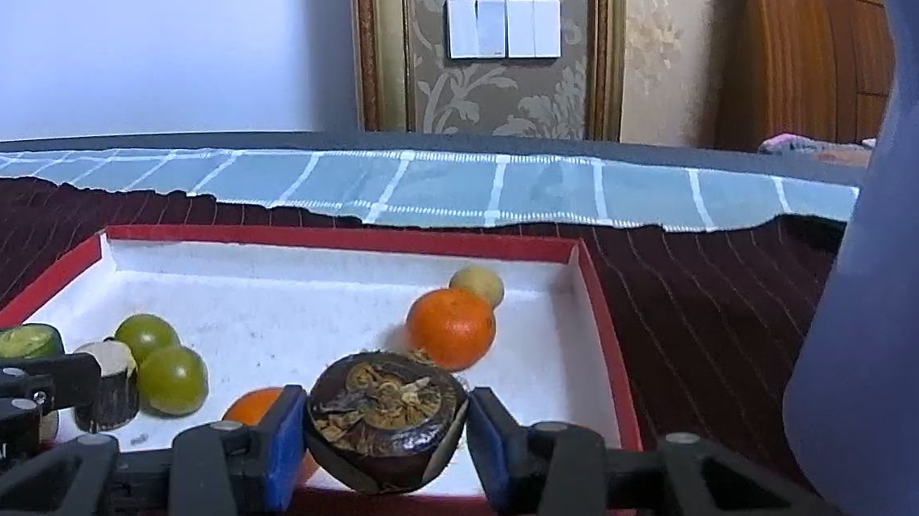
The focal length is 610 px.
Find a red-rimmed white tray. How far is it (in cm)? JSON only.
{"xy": [268, 306], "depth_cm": 35.4}
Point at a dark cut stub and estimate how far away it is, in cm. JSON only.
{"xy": [386, 416], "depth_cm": 12.9}
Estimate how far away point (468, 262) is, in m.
0.356
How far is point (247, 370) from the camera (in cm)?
30.1
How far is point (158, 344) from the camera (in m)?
0.283
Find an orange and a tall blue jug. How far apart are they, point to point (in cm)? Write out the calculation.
Orange: pixel (448, 325), depth ≈ 28.2 cm
Tall blue jug: pixel (891, 398), depth ≈ 16.6 cm
Gap across the image ≈ 16.5 cm
Depth gap = 28.2 - 16.6 = 11.6 cm
Distance = √(gap across the image² + depth gap²) = √(16.5² + 11.6²) = 20.2 cm
